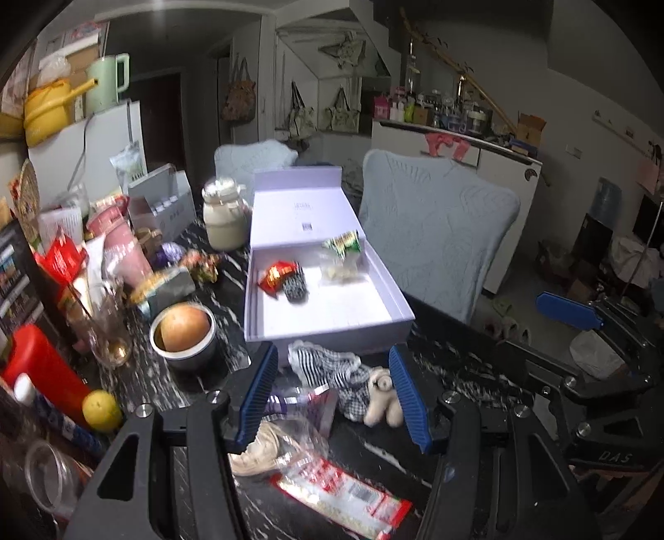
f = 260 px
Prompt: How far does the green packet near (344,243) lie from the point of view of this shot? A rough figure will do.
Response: Roughly 463 millimeters.

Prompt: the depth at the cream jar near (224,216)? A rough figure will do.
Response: Roughly 484 millimeters.

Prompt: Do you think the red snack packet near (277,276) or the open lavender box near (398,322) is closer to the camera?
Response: The open lavender box.

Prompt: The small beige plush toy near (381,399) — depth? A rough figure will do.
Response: Roughly 240 millimeters.

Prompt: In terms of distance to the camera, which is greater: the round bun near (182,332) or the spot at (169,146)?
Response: The spot at (169,146).

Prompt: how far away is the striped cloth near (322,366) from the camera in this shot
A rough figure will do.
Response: Roughly 266 millimeters.

